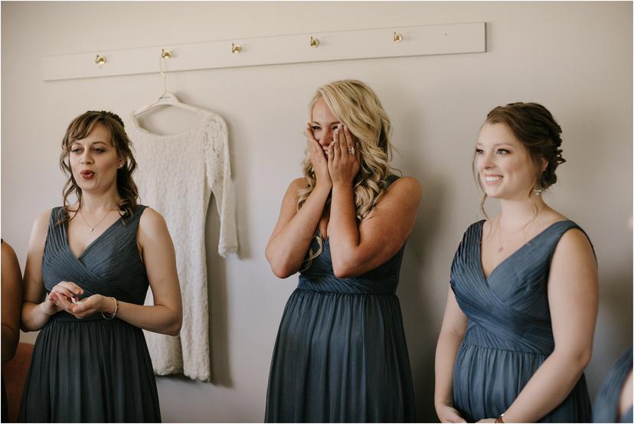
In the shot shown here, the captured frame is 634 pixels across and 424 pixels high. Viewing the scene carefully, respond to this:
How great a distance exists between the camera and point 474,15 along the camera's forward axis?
2.26m

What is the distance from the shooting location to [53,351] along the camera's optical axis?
6.39 feet

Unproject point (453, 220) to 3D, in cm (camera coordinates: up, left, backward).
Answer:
(-3, -50, -232)

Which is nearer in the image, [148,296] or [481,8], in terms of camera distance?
[481,8]

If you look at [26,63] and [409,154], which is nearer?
[409,154]

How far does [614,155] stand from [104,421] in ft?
6.06

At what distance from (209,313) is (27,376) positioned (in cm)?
82

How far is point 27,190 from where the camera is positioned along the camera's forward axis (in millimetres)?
2912

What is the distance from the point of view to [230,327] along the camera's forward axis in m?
2.63

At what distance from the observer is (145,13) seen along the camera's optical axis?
107 inches

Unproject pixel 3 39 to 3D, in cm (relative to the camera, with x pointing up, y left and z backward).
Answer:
(80, 145, -294)

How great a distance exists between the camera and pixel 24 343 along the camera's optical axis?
260cm

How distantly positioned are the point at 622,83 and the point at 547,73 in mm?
238

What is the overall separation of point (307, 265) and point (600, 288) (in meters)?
1.01

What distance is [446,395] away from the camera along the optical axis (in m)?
1.82

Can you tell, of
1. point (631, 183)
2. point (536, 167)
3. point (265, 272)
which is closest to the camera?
point (536, 167)

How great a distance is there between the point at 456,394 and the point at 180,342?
1.30m

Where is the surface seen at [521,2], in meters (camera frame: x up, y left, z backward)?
(0.73, -0.71, -2.21)

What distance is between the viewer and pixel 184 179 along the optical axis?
2.61 metres

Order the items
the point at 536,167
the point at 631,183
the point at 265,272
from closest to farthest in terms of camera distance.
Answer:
the point at 536,167 < the point at 631,183 < the point at 265,272

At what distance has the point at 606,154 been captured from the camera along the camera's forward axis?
2.13m

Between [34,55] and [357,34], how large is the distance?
5.02 feet
